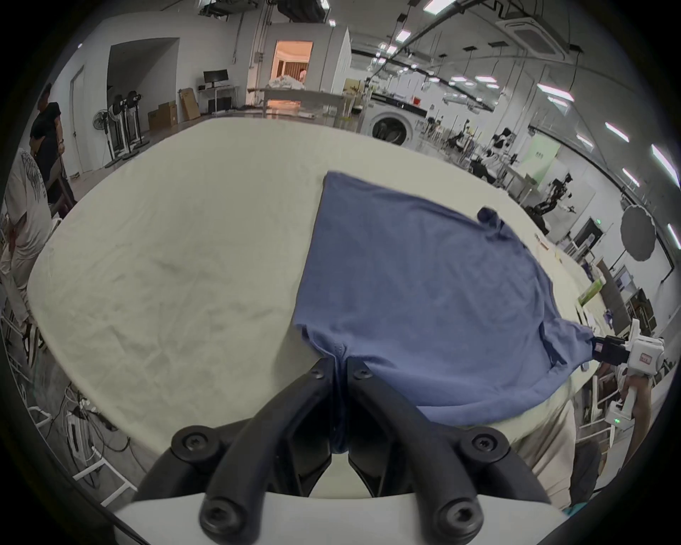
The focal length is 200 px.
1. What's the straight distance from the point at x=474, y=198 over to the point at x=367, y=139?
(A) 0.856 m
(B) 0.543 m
B
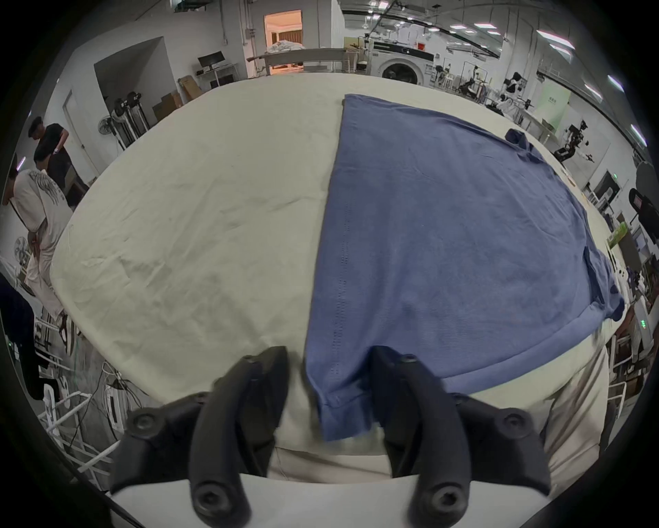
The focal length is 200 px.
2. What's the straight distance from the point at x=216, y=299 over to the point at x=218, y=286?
0.009 m
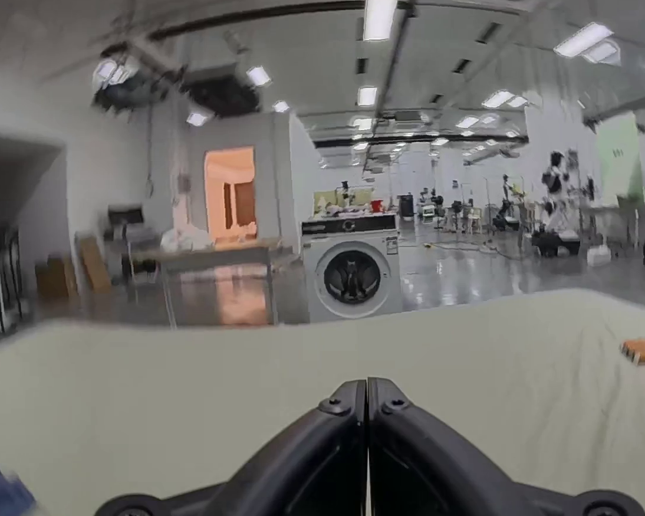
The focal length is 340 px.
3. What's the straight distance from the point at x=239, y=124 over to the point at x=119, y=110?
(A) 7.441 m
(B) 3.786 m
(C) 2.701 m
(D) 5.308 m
C
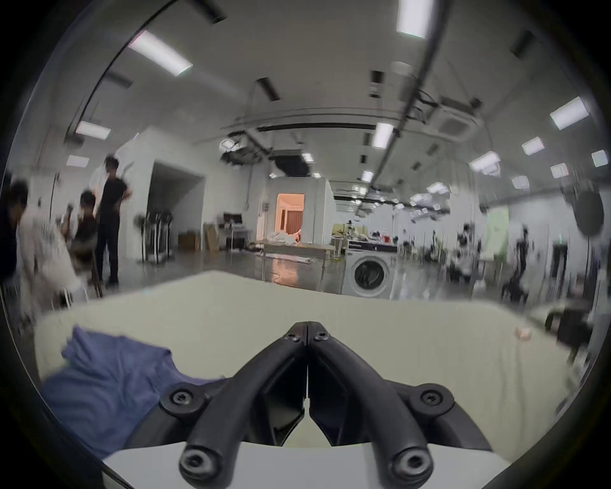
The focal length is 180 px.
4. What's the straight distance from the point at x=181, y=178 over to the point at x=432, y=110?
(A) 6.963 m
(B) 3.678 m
A
